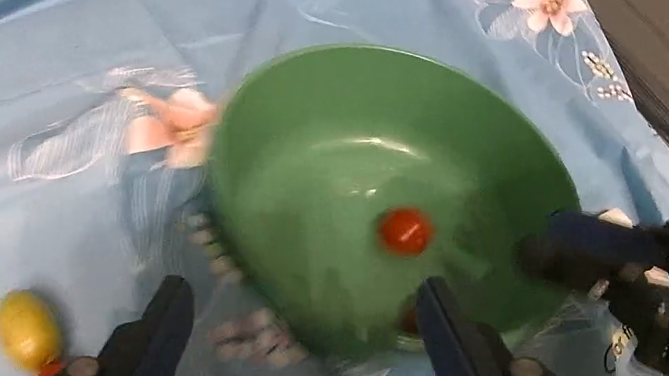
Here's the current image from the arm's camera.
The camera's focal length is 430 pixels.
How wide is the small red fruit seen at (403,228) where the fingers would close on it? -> About 0.034 m, judging by the image.
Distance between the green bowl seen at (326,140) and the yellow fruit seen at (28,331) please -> Just about 0.223 m.
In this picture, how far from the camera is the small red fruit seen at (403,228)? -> Somewhere near 0.256 m.
